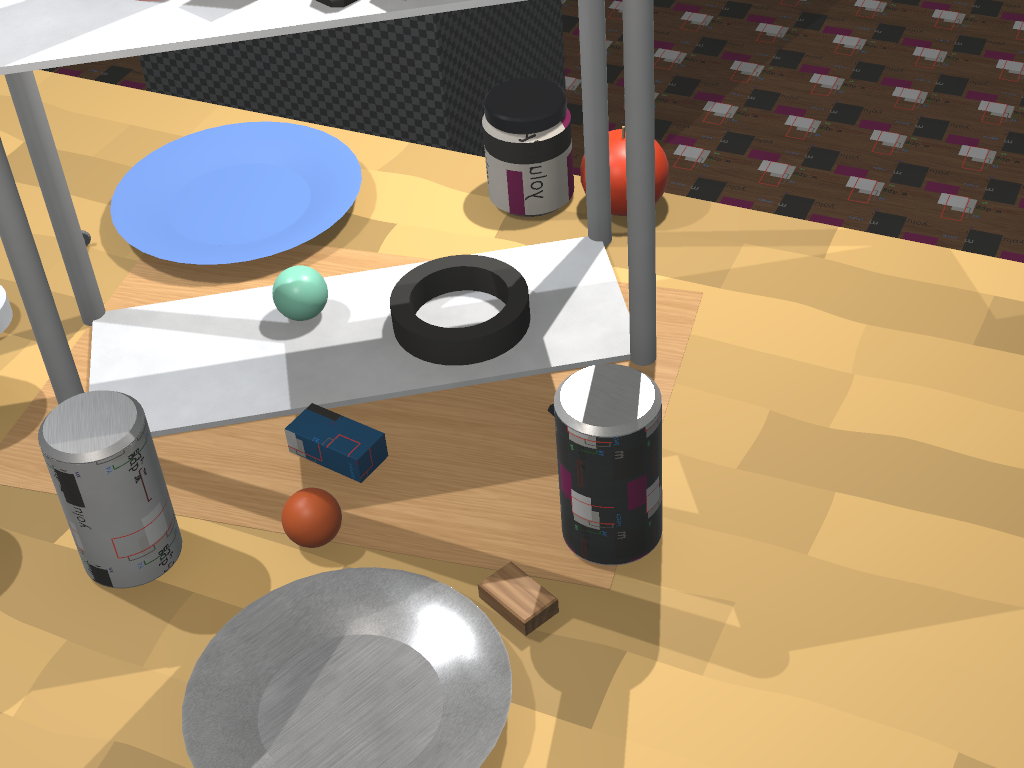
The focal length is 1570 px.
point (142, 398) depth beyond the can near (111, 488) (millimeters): 197
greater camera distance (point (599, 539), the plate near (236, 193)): plate near (236, 193)
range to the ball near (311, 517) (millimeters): 1016
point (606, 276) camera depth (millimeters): 1235
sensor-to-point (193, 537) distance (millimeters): 1058
